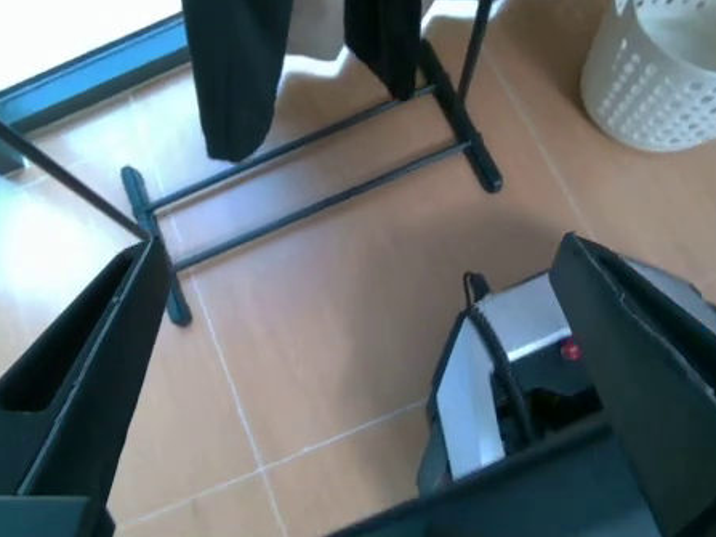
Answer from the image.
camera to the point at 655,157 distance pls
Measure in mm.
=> Maybe 1184mm.
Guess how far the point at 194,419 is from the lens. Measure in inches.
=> Around 43.7in.
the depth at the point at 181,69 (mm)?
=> Roughly 1337mm.
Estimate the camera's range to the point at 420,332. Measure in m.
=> Looks like 1.127m.
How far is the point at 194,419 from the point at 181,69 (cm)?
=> Somewhere around 88.6cm.
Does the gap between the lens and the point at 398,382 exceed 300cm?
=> no
